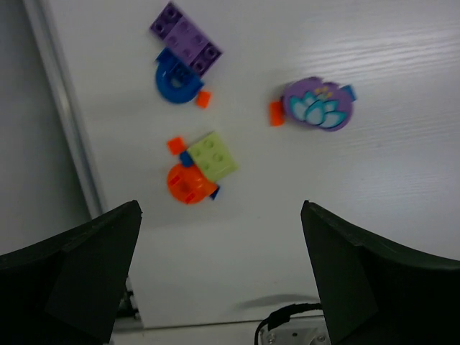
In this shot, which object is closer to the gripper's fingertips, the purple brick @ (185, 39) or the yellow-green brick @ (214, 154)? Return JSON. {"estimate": "yellow-green brick"}
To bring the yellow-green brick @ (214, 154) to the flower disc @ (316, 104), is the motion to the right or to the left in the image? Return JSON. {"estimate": "right"}
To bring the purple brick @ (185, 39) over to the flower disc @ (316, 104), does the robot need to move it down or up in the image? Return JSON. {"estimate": "down"}
